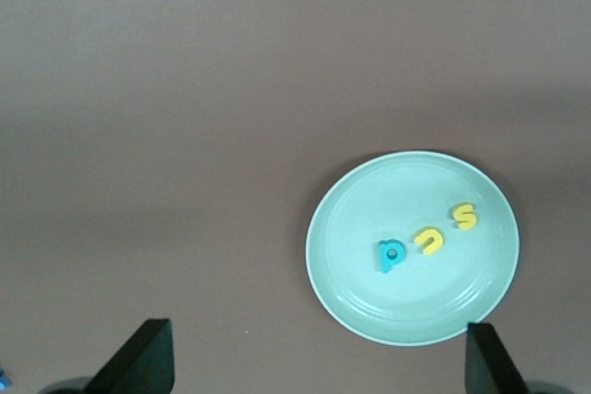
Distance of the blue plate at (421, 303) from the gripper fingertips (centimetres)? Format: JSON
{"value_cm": 35.7}
